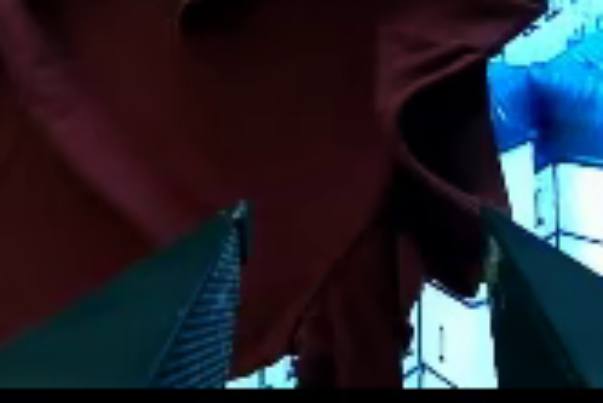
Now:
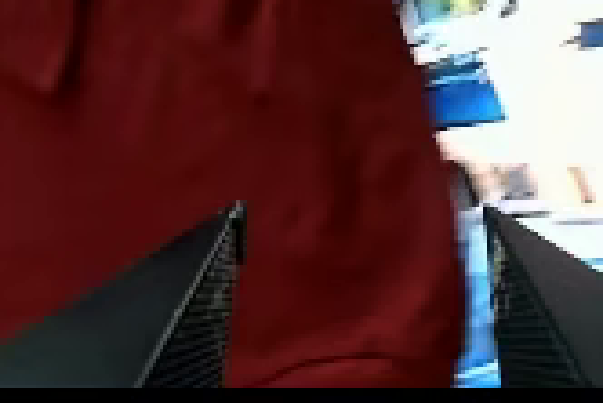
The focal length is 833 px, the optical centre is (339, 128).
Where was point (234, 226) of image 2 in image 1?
on the gripper
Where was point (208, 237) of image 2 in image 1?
on the gripper
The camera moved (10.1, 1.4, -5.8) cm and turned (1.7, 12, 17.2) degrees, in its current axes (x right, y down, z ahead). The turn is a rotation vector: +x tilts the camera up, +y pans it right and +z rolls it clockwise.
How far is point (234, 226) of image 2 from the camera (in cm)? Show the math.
Match in image 1: it moves with the camera, so can't triangulate
Depth by eye ≈ 15.4 cm
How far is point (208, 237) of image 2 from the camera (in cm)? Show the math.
Match in image 1: it moves with the camera, so can't triangulate
Depth by eye ≈ 14.6 cm
